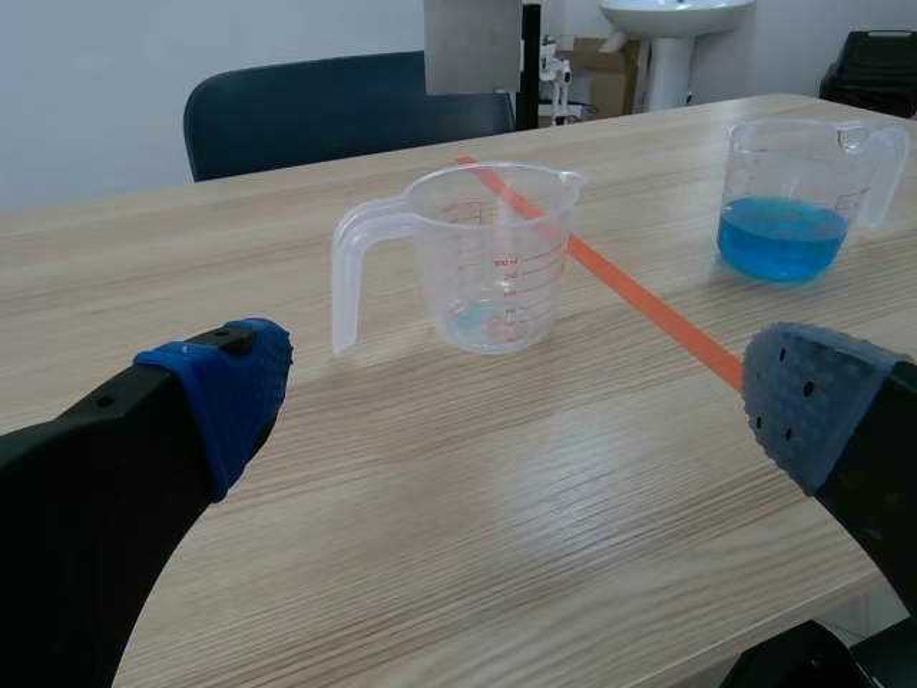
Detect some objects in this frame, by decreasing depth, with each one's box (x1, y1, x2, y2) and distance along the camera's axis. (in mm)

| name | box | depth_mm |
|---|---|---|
| black case | [821, 32, 917, 118] | 1876 |
| cardboard box | [557, 37, 640, 119] | 1801 |
| dark blue chair | [185, 52, 513, 181] | 632 |
| clear plastic measuring cup | [718, 119, 910, 280] | 339 |
| orange tape strip | [474, 169, 742, 393] | 309 |
| clear plastic measuring cup | [332, 162, 586, 354] | 269 |

